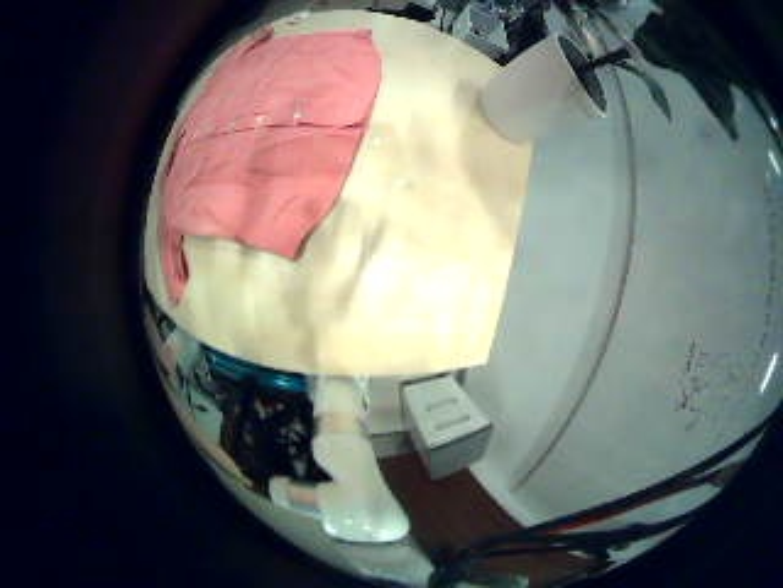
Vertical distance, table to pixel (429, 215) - 0 millimeters
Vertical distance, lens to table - 309 millimeters
